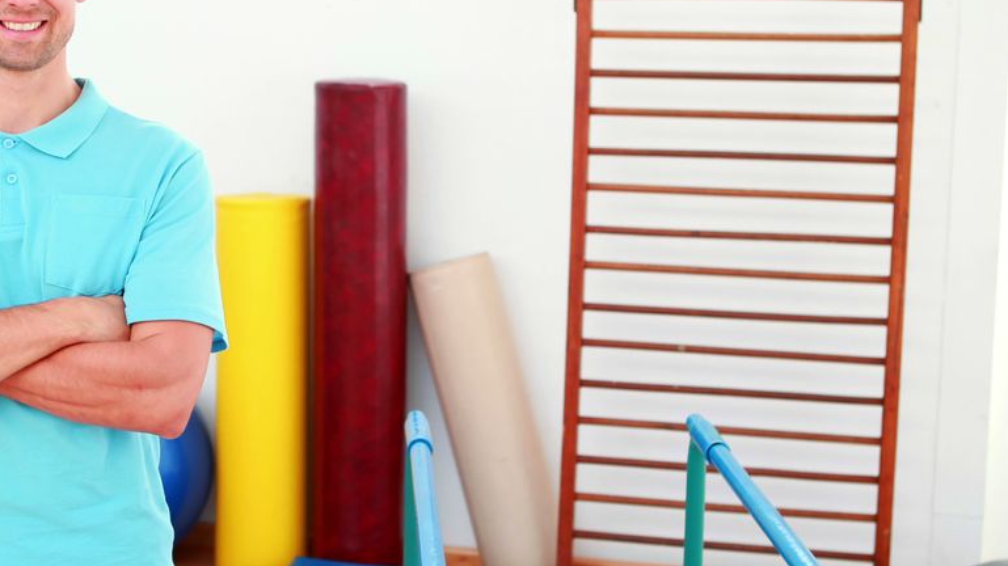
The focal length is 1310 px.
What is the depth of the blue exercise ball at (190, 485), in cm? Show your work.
Endpoints: (194, 411), (194, 528)
True size ≈ 30.2 cm
Apparent size = 528 - 411 = 117 px
Depth = focal length · true size / apparent size = 1310 · 30.2 / 117 = 338.1 cm
